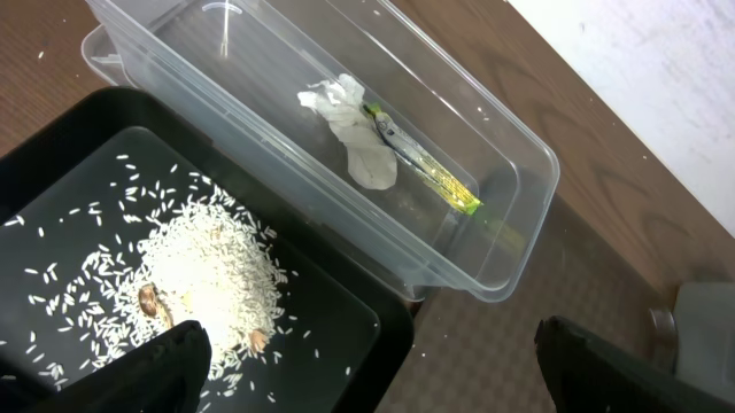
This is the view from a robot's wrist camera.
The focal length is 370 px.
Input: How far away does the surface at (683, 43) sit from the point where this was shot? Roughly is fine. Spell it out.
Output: Four hundred five millimetres.
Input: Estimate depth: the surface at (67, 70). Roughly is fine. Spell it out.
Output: Two hundred sixty-three millimetres.
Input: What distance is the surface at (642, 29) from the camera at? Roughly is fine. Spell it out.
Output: Four hundred sixteen millimetres.
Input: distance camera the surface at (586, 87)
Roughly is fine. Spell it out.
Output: Four hundred eighty-nine millimetres.
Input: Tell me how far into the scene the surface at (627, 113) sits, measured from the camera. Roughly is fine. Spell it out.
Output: Four hundred ninety-six millimetres.
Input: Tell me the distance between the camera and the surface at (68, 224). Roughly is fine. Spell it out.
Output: Two hundred forty-three millimetres.
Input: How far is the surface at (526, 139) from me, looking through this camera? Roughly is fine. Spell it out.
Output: Two hundred eighty-one millimetres.
